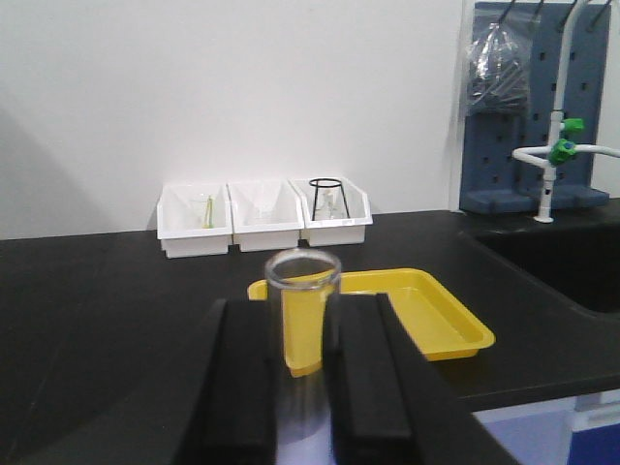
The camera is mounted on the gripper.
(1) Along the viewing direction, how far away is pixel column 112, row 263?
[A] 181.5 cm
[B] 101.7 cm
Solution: [B]
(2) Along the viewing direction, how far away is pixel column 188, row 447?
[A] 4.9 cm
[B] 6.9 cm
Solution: [B]
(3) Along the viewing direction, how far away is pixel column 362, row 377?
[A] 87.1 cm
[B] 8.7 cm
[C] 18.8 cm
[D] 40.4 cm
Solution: [B]
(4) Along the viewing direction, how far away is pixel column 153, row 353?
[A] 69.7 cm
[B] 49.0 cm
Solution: [A]
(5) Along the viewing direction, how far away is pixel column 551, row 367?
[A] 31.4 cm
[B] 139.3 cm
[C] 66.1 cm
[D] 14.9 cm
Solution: [C]
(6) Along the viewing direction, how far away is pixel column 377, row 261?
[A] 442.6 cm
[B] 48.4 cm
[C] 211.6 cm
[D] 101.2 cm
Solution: [D]
